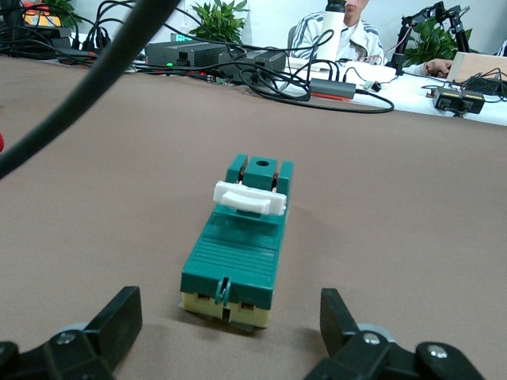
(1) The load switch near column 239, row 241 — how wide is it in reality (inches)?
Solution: Best guess: 1.7 in.
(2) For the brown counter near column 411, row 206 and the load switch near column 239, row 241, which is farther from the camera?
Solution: That would be the brown counter.
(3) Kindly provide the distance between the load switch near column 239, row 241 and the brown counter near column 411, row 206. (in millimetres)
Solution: Straight line: 181 mm.
